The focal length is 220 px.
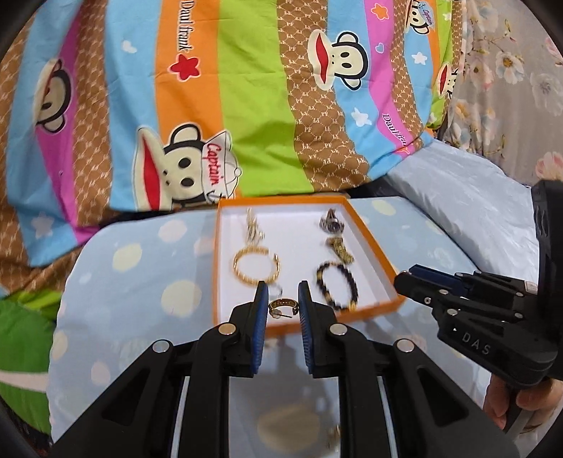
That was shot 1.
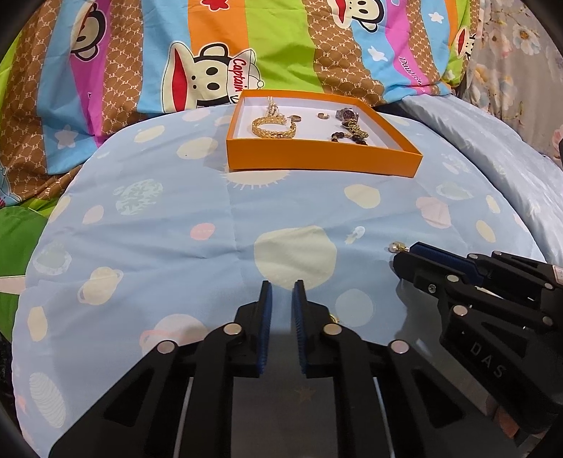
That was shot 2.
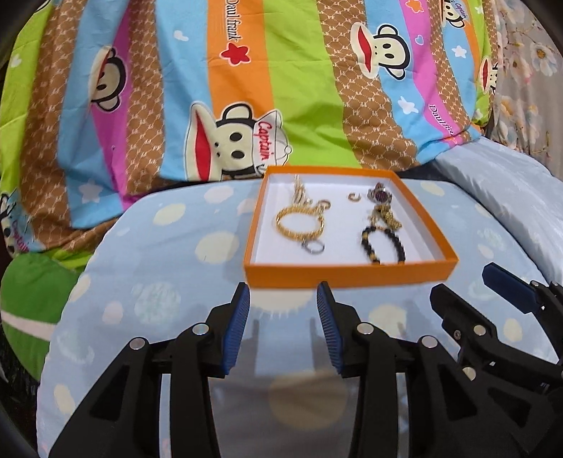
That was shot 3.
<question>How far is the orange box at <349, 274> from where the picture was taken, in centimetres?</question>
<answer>Roughly 17 cm</answer>
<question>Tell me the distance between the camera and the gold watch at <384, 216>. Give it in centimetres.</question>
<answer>Roughly 26 cm</answer>
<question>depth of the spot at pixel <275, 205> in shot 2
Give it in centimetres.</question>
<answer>Roughly 17 cm</answer>
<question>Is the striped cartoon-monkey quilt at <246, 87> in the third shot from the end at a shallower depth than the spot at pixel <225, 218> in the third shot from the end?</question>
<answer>No</answer>
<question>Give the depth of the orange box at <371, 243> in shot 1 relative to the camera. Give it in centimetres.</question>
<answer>Roughly 28 cm</answer>
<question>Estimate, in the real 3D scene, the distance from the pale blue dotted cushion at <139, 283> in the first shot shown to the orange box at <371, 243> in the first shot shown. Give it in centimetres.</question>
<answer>Roughly 31 cm</answer>
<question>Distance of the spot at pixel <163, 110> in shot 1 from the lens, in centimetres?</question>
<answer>Roughly 32 cm</answer>
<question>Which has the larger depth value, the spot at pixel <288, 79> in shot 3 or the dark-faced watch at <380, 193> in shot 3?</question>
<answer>The spot at pixel <288, 79> in shot 3</answer>
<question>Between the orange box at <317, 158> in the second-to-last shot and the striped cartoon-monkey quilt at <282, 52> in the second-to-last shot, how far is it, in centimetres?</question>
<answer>Roughly 36 cm</answer>
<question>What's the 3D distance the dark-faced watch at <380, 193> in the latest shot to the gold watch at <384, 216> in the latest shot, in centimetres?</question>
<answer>Roughly 5 cm</answer>
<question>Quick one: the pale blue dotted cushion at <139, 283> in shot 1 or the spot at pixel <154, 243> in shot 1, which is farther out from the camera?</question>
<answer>The spot at pixel <154, 243> in shot 1</answer>
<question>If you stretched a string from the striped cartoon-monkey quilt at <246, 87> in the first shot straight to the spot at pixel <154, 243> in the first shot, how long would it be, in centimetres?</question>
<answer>Roughly 35 cm</answer>
